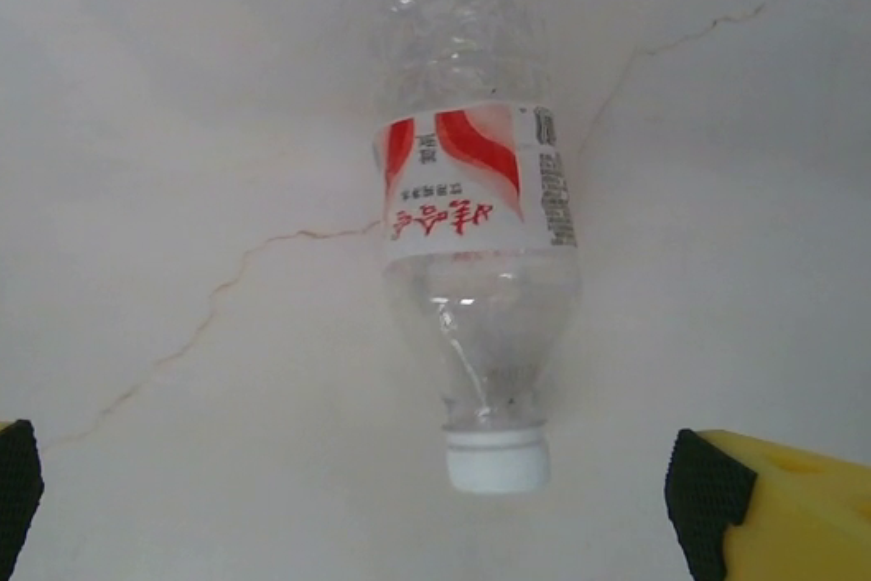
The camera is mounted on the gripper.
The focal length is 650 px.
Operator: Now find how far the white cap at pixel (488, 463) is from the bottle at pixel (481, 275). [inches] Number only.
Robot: 2
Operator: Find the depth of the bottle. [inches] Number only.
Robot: 8
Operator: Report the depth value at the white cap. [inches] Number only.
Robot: 8
